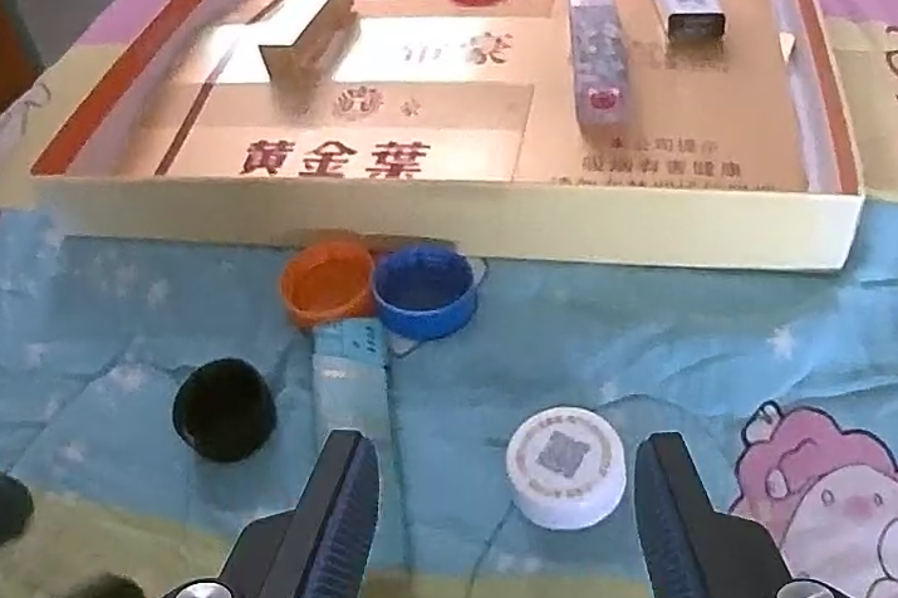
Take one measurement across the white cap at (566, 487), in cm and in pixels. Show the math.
True span ~ 3.2 cm
Opposite edges: (566, 406), (566, 532)
Apparent span = 532 - 406 = 126 px
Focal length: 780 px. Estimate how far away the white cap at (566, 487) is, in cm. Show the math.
Depth = focal length * true span / apparent span = 780 * 3.2 / 126 = 19.8 cm
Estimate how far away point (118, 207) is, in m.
0.263
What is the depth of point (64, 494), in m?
0.204
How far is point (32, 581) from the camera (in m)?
0.183
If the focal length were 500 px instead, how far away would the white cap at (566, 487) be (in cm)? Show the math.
Depth = focal length * true span / apparent span = 500 * 3.2 / 126 = 12.7 cm
